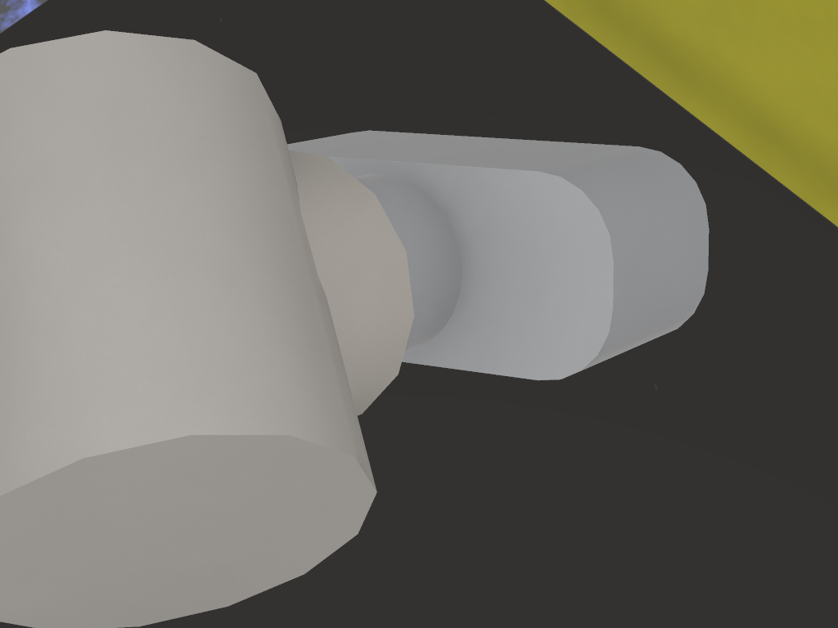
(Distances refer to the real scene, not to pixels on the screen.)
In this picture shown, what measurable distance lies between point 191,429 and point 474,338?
165 millimetres

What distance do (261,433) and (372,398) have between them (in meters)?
0.108

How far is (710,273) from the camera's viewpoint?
3.656 ft

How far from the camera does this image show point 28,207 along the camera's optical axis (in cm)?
42.1

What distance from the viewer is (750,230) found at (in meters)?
1.130

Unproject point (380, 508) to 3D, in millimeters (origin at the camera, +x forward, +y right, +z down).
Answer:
(1036, -21, 106)

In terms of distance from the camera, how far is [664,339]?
1.092 metres

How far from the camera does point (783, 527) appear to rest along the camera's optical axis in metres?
1.035

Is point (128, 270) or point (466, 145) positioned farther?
point (466, 145)

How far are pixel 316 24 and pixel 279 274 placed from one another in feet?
2.584

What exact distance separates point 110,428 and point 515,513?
659 mm

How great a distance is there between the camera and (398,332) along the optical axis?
1.620 feet

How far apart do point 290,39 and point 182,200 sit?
0.782 m

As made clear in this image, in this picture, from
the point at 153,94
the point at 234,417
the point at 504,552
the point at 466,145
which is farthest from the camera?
the point at 504,552

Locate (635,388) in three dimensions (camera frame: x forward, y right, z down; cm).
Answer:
(107.6, 12.2, 4.2)

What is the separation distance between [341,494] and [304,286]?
0.159 ft

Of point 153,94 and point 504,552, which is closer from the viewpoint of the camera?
point 153,94

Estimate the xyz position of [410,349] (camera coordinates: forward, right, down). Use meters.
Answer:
(0.544, -0.002, 0.010)

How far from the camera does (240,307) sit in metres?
0.417

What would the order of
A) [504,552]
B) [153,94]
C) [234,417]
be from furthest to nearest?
1. [504,552]
2. [153,94]
3. [234,417]

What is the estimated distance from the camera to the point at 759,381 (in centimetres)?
107.9

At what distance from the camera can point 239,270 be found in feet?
1.386
